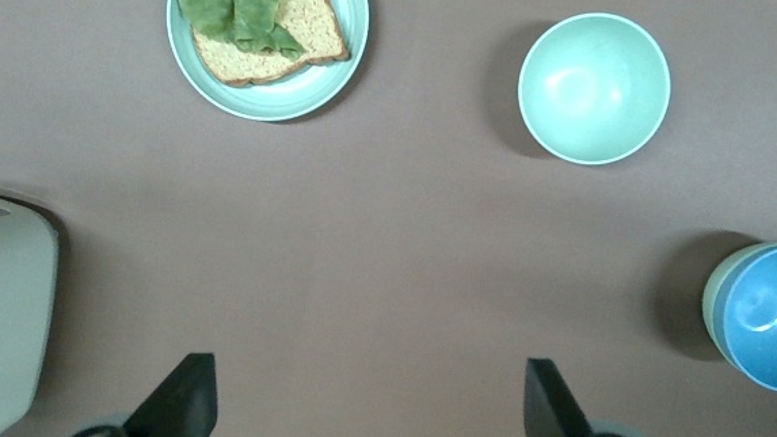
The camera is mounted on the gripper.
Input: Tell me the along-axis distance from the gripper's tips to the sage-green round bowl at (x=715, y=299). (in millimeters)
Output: I'd say 320 millimeters.
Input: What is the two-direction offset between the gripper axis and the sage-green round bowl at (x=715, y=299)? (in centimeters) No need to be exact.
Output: It's 30 centimeters right and 7 centimeters down.
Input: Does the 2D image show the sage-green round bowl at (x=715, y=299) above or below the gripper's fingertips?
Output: In the 2D image, the sage-green round bowl at (x=715, y=299) is above the gripper's fingertips.
